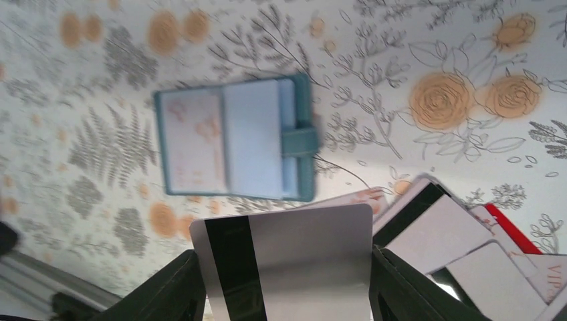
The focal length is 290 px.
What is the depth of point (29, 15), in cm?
36.4
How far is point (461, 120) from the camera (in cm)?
19.3
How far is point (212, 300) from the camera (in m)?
0.10
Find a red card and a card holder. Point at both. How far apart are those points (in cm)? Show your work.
Red card: pixel (522, 241), depth ≈ 18.8 cm
Card holder: pixel (239, 142), depth ≈ 24.9 cm
Gap in the image plane ≈ 20.9 cm
Depth gap = 24.9 − 18.8 = 6.1 cm
Distance = √(gap in the image plane² + depth gap²) = √(20.9² + 6.1²) = 21.8 cm
